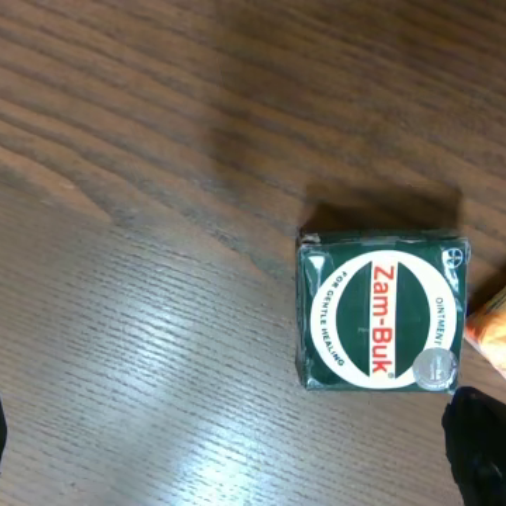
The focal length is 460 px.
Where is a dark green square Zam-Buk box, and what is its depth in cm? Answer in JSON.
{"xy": [380, 280], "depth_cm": 17.2}
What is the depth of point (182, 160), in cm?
19.7
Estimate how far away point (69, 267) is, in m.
0.213
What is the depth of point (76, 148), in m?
0.201
